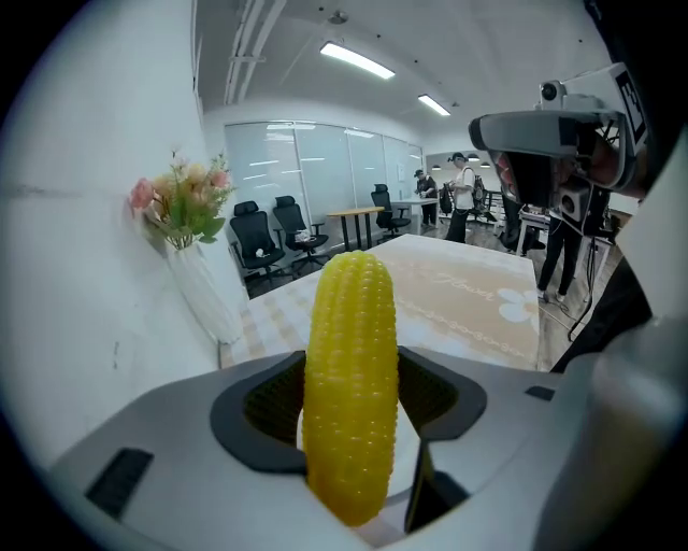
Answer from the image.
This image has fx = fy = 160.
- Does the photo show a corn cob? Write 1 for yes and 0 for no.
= 1
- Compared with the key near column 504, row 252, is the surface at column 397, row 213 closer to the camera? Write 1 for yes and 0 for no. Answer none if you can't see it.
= none
